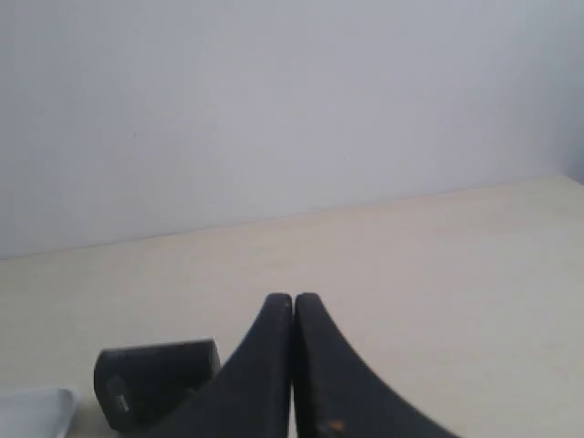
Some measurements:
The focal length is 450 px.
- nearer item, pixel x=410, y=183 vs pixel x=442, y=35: Pixel x=442, y=35.
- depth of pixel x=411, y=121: 653 millimetres.
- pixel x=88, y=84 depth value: 606 millimetres.
